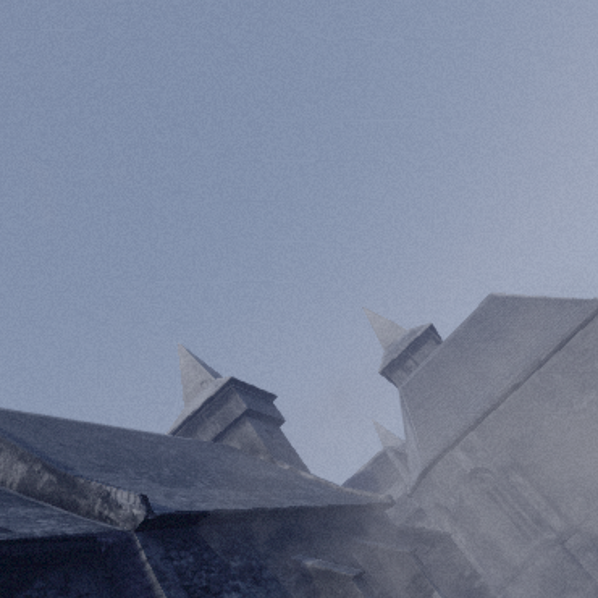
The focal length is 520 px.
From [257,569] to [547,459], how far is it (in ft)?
48.5

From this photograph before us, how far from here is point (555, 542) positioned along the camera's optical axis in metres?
18.7

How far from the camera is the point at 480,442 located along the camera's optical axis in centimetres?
2122

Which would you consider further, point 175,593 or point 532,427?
point 532,427

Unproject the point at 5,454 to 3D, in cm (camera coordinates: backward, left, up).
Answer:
(-966, 556, -304)

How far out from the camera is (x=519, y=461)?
20.2 meters

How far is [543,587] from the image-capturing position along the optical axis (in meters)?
18.5

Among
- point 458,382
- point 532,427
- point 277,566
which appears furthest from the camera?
point 458,382

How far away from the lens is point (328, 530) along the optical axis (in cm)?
1352

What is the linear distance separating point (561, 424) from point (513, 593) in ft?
22.1

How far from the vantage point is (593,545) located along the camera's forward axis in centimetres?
1770

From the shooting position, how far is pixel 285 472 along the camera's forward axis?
64.6 feet

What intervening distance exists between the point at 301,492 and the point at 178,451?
420 cm

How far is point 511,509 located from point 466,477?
2139 mm

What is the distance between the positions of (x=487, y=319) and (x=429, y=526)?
11151 mm

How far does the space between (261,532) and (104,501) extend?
3888 millimetres

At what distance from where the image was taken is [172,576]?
25.1 ft

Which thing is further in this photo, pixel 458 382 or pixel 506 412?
pixel 458 382

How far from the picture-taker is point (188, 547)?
8494 mm

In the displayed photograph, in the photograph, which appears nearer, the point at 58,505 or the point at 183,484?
the point at 58,505

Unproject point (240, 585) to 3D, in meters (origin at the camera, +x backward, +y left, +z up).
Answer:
(-8.70, 1.05, -5.17)

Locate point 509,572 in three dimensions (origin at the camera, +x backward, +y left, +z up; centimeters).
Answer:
(-1886, -824, -1080)

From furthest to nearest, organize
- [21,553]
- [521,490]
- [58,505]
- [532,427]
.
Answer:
[532,427] → [521,490] → [58,505] → [21,553]
